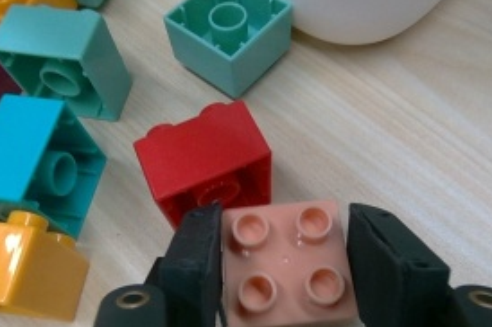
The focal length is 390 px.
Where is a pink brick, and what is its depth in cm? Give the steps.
Position in the image: (284, 266)
Opposite edges: (281, 203), (293, 325)
Span in the image = sqrt((293 - 281)^2 + (325 - 203)^2) = 123 px
Actual span ≈ 2.8 cm
Depth = focal length * actual span / span in the image = 390 * 2.8 / 123 = 8.9 cm
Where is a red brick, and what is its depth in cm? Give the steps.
Position in the image: (207, 159)
Opposite edges: (149, 188), (266, 143)
Span in the image = sqrt((266 - 149)^2 + (188 - 143)^2) = 125 px
Actual span ≈ 3.1 cm
Depth = focal length * actual span / span in the image = 390 * 3.1 / 125 = 9.7 cm
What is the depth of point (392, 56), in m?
0.148
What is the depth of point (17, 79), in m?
0.130
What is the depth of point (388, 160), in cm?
13.1
